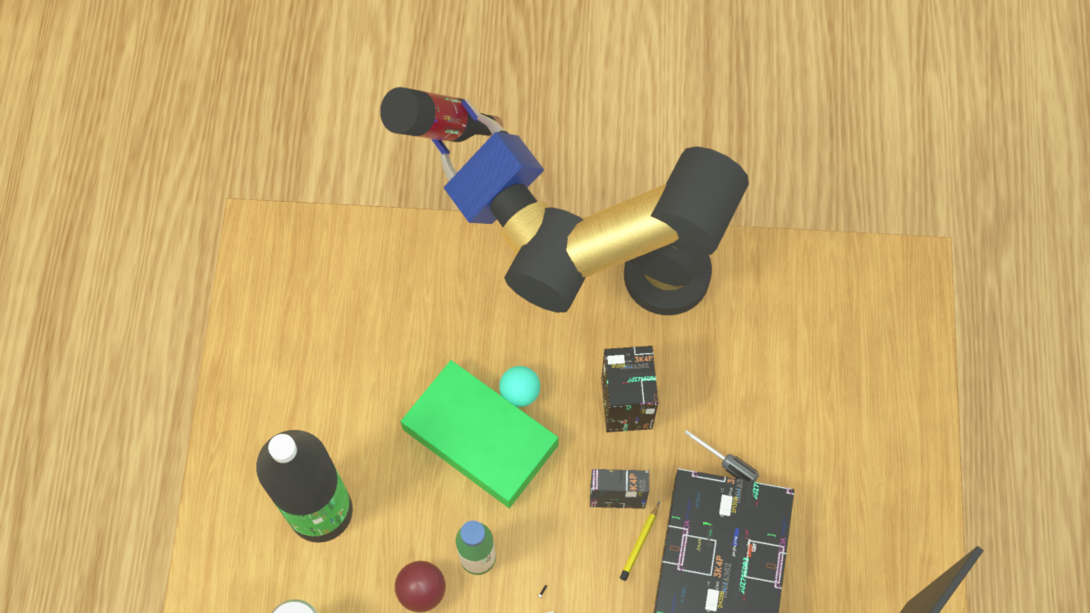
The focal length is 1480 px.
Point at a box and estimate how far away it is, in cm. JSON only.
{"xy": [629, 388], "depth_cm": 193.8}
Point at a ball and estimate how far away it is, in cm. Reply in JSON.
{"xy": [420, 586], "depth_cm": 189.9}
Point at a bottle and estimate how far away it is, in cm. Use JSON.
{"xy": [475, 547], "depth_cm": 185.6}
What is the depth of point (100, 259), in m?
2.87
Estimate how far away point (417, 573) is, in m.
1.91
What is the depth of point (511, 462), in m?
1.98
